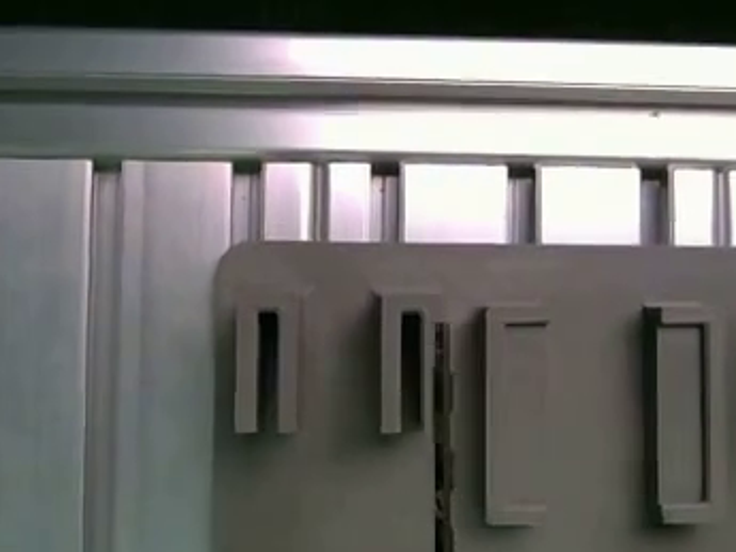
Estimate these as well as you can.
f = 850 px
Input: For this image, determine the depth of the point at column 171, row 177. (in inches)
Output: 9.5in from the camera.
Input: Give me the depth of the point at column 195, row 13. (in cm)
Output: Depth: 103.8cm.
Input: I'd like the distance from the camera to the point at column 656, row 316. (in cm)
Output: Close to 22.8cm.
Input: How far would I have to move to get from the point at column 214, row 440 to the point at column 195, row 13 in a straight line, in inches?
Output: About 35.5in.
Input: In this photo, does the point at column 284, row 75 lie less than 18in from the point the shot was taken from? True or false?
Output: true
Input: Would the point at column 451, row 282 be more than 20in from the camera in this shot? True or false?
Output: false
